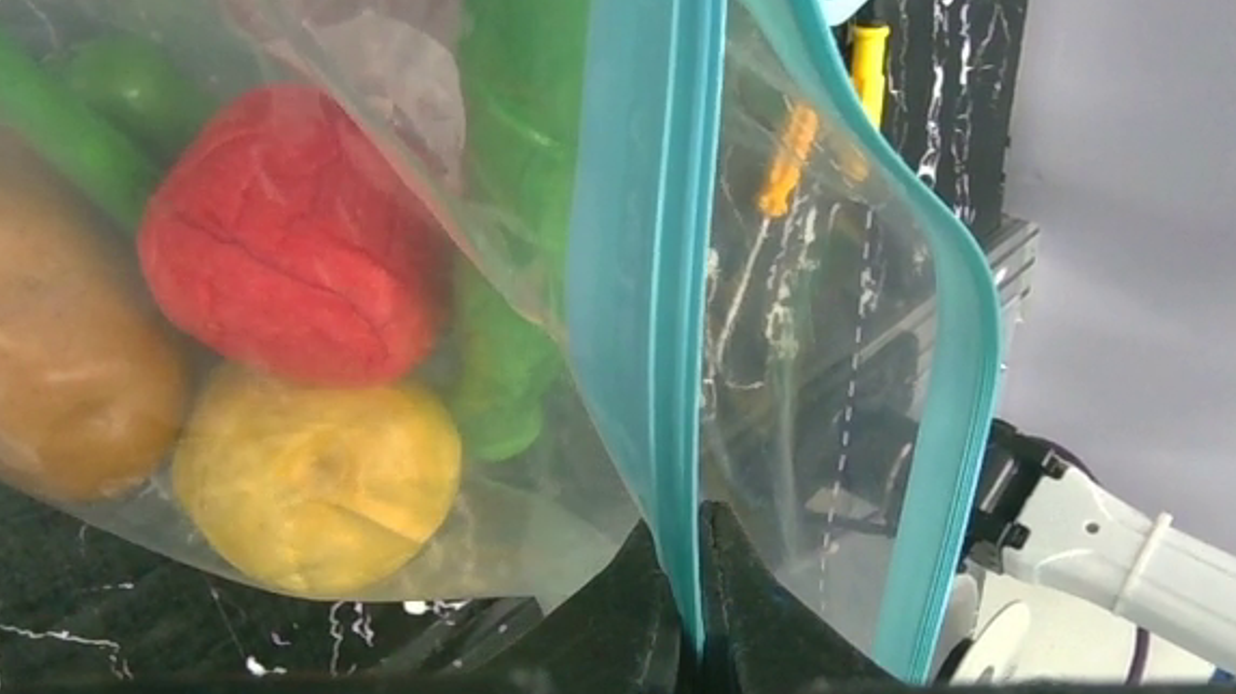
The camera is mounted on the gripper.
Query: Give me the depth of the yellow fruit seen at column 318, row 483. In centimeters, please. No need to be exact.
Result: 23 centimeters
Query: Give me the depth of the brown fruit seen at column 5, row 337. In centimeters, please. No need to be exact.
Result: 20 centimeters
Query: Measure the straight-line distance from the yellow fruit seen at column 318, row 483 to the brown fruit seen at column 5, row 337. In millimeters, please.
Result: 73 millimeters
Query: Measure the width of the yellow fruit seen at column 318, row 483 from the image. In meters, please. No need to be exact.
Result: 0.07 meters
